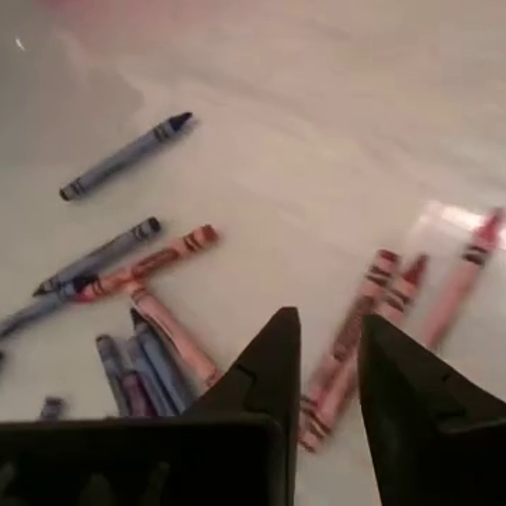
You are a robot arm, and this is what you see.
Is it left or right that the red crayon near (x=397, y=301) needs to move in order to be horizontally centred in the image?
left
Left or right: which way does the pink crayon near (x=149, y=307) travel to reach the red crayon near (x=397, y=301) in this shot?
right
Toward the red crayon near (x=397, y=301): must the dark blue crayon near (x=167, y=128) shift left or right in the frame?
right
